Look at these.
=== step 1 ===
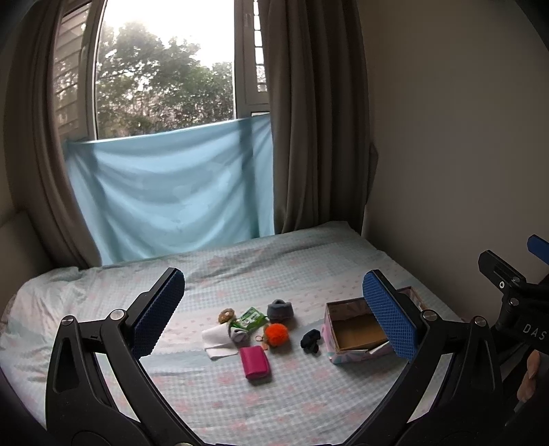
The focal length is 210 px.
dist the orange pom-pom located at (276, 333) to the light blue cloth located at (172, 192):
35.3 inches
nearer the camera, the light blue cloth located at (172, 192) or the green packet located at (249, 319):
the green packet
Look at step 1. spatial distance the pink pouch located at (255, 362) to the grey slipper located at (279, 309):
7.6 inches
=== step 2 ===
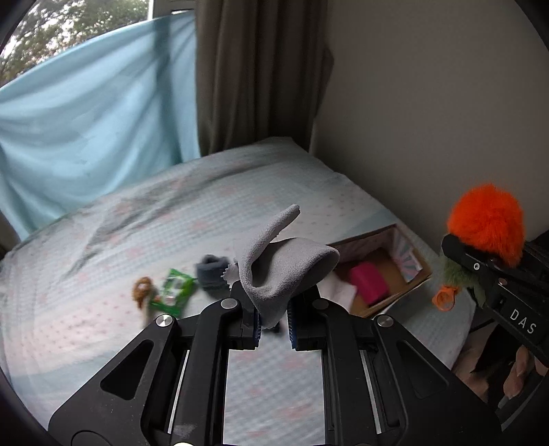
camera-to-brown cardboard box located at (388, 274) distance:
18.4 inches
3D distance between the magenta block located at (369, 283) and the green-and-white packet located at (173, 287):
17.2 inches
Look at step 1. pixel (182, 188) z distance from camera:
42.4 inches
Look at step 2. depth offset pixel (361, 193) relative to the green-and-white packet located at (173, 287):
11.9 inches
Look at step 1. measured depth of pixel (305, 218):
45.8 inches
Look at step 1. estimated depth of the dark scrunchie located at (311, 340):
21.5 inches
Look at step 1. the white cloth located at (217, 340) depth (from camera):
22.1 inches
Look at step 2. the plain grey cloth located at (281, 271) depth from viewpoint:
3.2 inches
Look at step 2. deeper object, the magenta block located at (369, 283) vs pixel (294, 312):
the magenta block located at (369, 283)
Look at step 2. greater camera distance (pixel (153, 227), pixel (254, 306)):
pixel (153, 227)
